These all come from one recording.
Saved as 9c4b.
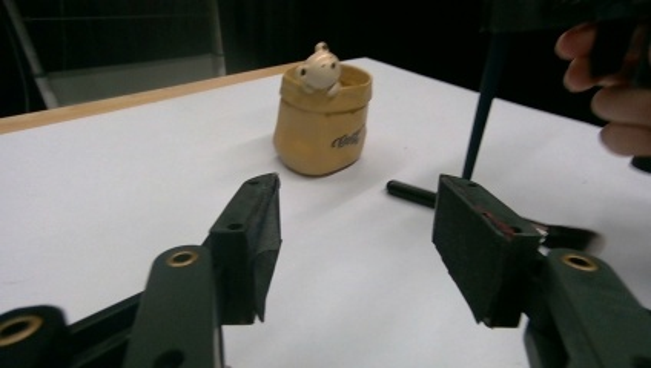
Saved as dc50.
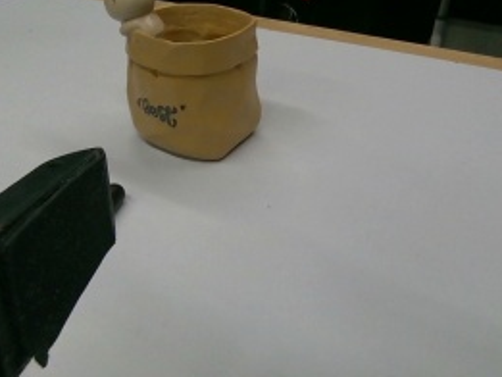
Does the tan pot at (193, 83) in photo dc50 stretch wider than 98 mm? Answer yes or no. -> no
